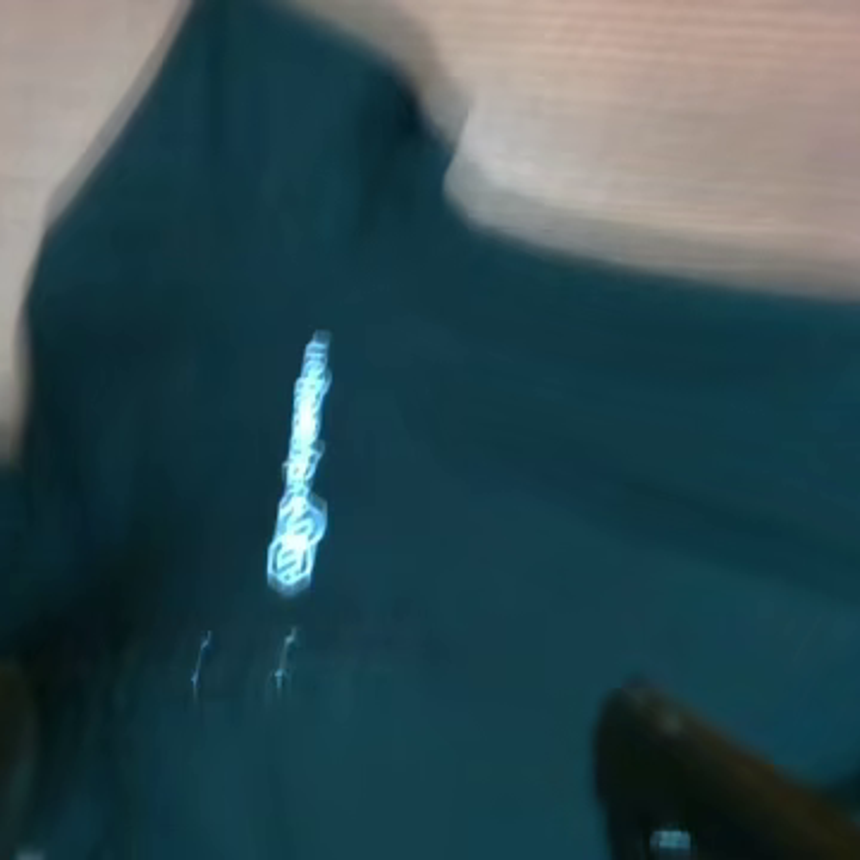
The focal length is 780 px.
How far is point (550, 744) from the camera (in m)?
0.390
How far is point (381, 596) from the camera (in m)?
0.372
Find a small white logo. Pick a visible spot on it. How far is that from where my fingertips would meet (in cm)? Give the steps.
Where the fingertips would meet: at (311, 707), depth ≈ 9.5 cm
Small white logo: at (302, 510), depth ≈ 36.4 cm
Forward = object depth − fingertip depth = 36.4 − 9.5 = 26.9 cm
Right of the fingertips ≈ -0.7 cm
Down from the fingertips ≈ 0.3 cm
Distance = √(forward² + right² + down²) = √(26.9² + (-0.7)² + 0.3²) = 26.9 cm
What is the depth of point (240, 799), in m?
0.363
